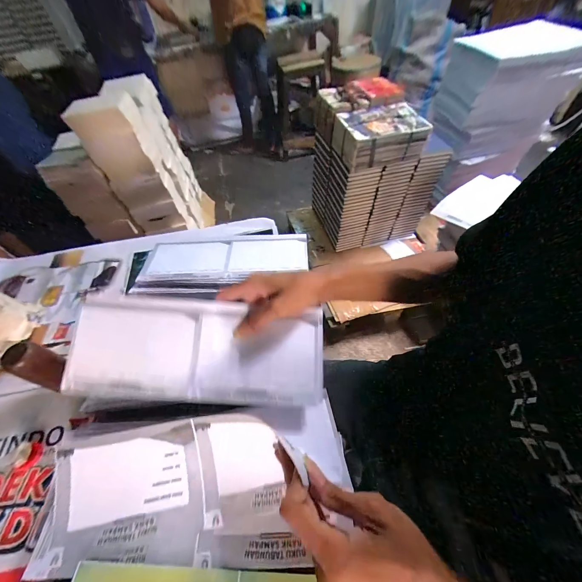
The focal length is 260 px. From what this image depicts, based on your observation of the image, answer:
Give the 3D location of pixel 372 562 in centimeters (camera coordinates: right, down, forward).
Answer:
(5.6, 18.6, 18.2)

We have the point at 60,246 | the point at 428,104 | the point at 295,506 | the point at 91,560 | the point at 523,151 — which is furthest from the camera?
the point at 428,104

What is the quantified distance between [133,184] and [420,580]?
4.634ft

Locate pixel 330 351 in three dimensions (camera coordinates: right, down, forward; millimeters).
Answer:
(191, 292, 1275)

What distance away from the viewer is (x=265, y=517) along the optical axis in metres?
0.27

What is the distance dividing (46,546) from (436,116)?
2161mm

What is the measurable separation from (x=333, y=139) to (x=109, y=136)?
86.9 centimetres

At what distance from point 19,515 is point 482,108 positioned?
6.029 feet

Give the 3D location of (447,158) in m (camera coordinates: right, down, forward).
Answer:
(0.685, -0.580, 1.160)

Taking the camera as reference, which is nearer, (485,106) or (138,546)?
(138,546)

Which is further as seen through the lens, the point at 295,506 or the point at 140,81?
the point at 140,81

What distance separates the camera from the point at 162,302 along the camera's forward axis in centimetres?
34.0

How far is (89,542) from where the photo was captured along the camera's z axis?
0.26 meters

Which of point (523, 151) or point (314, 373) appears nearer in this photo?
point (314, 373)

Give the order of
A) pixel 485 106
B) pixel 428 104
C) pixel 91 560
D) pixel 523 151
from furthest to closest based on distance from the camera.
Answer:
pixel 428 104, pixel 523 151, pixel 485 106, pixel 91 560

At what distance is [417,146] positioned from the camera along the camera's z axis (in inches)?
41.16

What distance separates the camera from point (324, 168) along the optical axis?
1374 millimetres

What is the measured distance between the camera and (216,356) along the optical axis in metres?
0.33

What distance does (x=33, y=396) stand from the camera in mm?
403

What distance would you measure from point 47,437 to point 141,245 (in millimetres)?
370

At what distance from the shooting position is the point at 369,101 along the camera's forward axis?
1.09m

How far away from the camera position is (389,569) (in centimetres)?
18.1

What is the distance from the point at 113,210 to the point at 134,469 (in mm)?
1301
